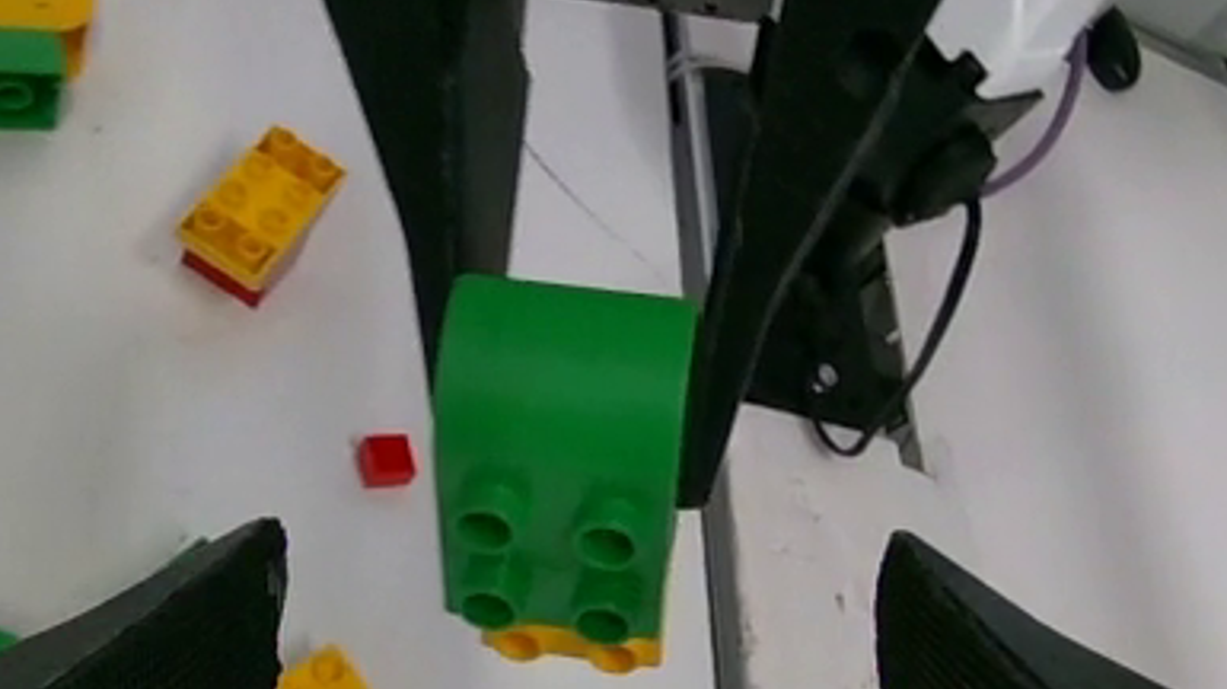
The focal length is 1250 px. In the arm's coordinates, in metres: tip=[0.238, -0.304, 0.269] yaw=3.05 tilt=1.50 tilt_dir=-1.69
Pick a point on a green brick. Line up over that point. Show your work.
Green brick: at (14, 68)
Going straight down, the gripper lands at: (503, 626)
Gap right in the image ≈ -0.122 m
Gap up in the image ≈ 0.256 m
Image right, in the arm's axes = (cos(yaw), sin(yaw)) = (cos(3.05), sin(3.05)) = (-0.996, 0.091)
Image up, in the arm's axes = (-sin(yaw), cos(yaw)) = (-0.091, -0.996)
Move = gap right × image right + gap up × image up = -0.122 × (-0.996, 0.091) + 0.256 × (-0.091, -0.996) = (0.098, -0.266) m
New position = tip + move = (0.238, -0.304) + (0.098, -0.266) = (0.336, -0.570) m
Distance to move = √(0.098² + (-0.266)²) = 0.283 m
Lined up before moving (within 0.02 m)? 0.283 ≥ 0.02, so no
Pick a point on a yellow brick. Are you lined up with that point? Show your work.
Yellow brick: at (250, 221)
Going straight down, the gripper lands at: (503, 626)
Gap right in the image ≈ -0.036 m
Gap up in the image ≈ 0.220 m
Image right, in the arm's axes = (cos(yaw), sin(yaw)) = (cos(3.05), sin(3.05)) = (-0.996, 0.091)
Image up, in the arm's axes = (-sin(yaw), cos(yaw)) = (-0.091, -0.996)
Move = gap right × image right + gap up × image up = -0.036 × (-0.996, 0.091) + 0.220 × (-0.091, -0.996) = (0.016, -0.222) m
New position = tip + move = (0.238, -0.304) + (0.016, -0.222) = (0.254, -0.526) m
Distance to move = √(0.016² + (-0.222)²) = 0.223 m
Lined up (within 0.02 m)? 0.223 ≥ 0.02, so no
